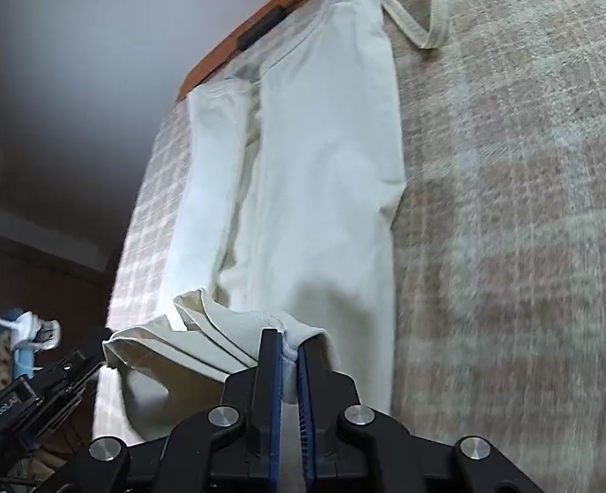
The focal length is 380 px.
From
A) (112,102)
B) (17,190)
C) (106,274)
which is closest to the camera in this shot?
(112,102)

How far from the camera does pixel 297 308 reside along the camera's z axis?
0.587 feet

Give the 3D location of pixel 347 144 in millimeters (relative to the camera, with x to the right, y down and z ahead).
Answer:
(25, -55, 198)

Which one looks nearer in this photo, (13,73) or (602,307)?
(602,307)

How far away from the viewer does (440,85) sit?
173 millimetres

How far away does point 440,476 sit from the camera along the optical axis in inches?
2.54

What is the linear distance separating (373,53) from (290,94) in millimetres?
71

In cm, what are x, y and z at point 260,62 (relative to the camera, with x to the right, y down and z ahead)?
(-3.8, -17.3, 32.3)

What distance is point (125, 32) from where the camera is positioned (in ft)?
1.419

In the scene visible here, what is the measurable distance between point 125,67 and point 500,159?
1.877ft

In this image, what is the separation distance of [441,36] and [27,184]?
123.7cm

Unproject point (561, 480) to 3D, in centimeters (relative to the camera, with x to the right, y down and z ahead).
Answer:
(8.7, 7.7, 8.5)

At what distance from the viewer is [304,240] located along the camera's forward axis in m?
0.195

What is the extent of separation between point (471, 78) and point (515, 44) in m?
0.031

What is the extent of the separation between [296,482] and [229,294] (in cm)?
12.1

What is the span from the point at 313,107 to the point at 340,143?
4.3 cm

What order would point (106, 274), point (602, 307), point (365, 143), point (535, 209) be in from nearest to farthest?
point (602, 307) → point (535, 209) → point (365, 143) → point (106, 274)

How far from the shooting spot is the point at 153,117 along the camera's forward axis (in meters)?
0.637

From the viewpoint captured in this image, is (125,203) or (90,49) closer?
(90,49)

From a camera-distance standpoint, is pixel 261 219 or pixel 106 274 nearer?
pixel 261 219

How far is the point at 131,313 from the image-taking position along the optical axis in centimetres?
35.1

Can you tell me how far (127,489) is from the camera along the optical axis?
60 millimetres

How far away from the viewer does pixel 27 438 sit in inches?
7.01
